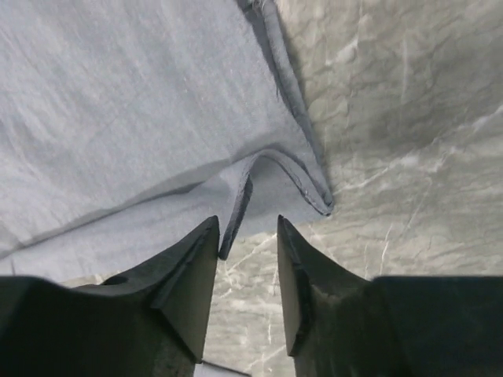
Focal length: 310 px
Relative to the hand, does the grey cloth at (151, 111) fall on the left or right? -> Hmm, left.
Quick one: depth of the grey cloth at (151, 111)? Roughly is fine. -> It's about 193 mm away.
